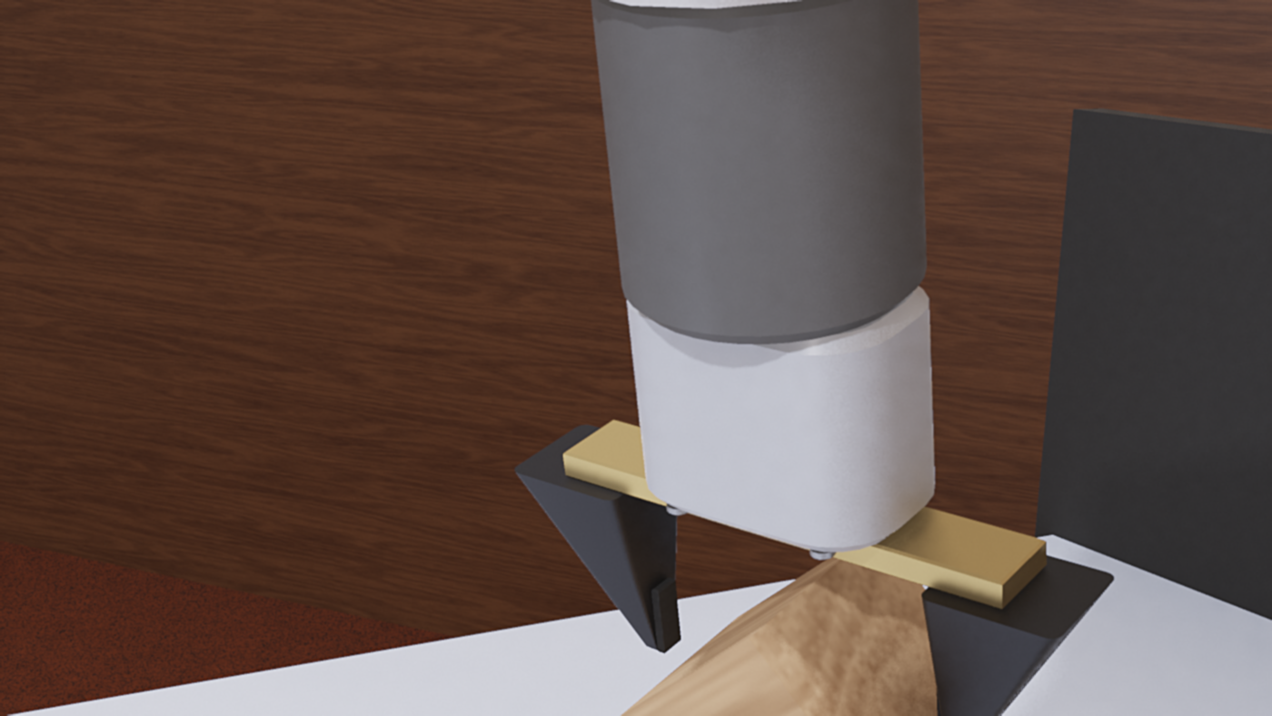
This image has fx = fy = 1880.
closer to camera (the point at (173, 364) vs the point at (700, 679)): The point at (700, 679)
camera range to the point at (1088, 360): 89.2 cm
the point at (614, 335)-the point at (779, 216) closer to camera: The point at (779, 216)
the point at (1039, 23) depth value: 268.9 cm
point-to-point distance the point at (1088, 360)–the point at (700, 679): 55.9 cm
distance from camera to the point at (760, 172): 31.4 cm
